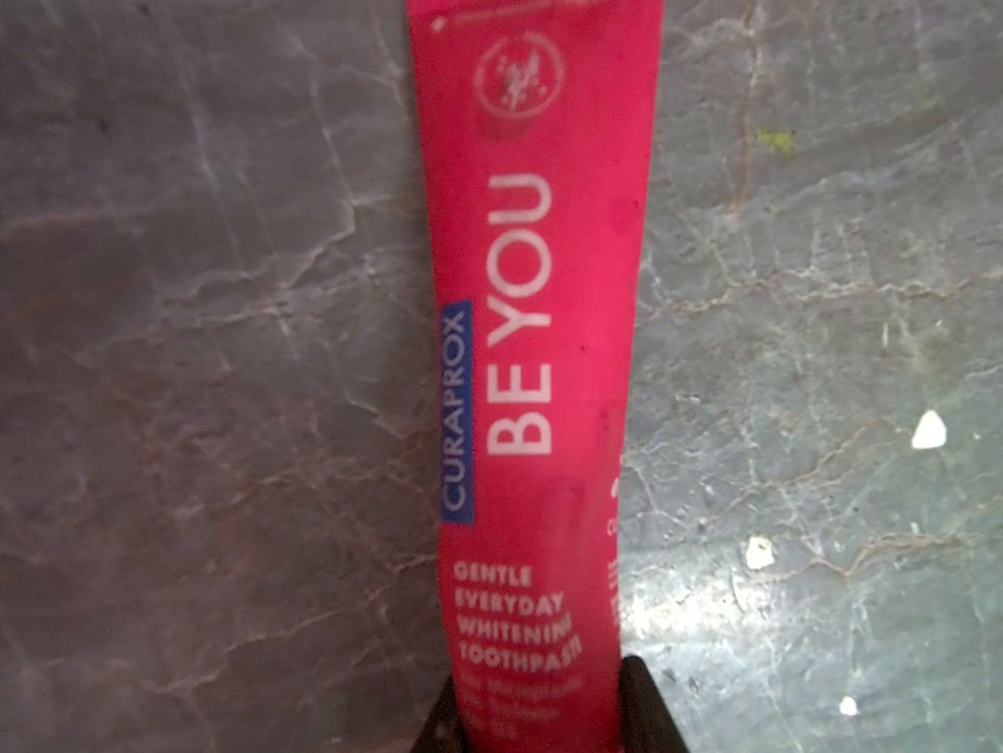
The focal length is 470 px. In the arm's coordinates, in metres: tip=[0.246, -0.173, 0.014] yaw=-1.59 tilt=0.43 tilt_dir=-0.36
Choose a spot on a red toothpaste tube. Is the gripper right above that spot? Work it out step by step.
Red toothpaste tube: at (533, 77)
Spot straight below the gripper: (546, 683)
Error right in the picture ≈ -0.003 m
Error up in the picture ≈ 0.102 m
Picture right, in the arm's axes = (cos(yaw), sin(yaw)) = (cos(-1.59), sin(-1.59)) = (-0.019, -1.000)
Picture up, in the arm's axes = (-sin(yaw), cos(yaw)) = (1.000, -0.019)
Move = error right × picture right + error up × picture up = -0.003 × (-0.019, -1.000) + 0.102 × (1.000, -0.019) = (0.102, 0.001) m
Target = tip + move = (0.246, -0.173) + (0.102, 0.001) = (0.348, -0.172) m
Distance to move = √(0.102² + 0.001²) = 0.102 m
Lined up (within 0.02 m)? 0.102 ≥ 0.02, so no
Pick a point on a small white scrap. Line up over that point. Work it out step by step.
Small white scrap: at (930, 433)
Spot straight below the gripper: (546, 683)
Error right in the picture ≈ 0.091 m
Error up in the picture ≈ 0.045 m
Picture right, in the arm's axes = (cos(yaw), sin(yaw)) = (cos(-1.59), sin(-1.59)) = (-0.019, -1.000)
Picture up, in the arm's axes = (-sin(yaw), cos(yaw)) = (1.000, -0.019)
Move = error right × picture right + error up × picture up = 0.091 × (-0.019, -1.000) + 0.045 × (1.000, -0.019) = (0.043, -0.092) m
Target = tip + move = (0.246, -0.173) + (0.043, -0.092) = (0.289, -0.265) m
Distance to move = √(0.043² + (-0.092)²) = 0.102 m
Lined up to begin with (within 0.02 m)? 0.102 ≥ 0.02, so no
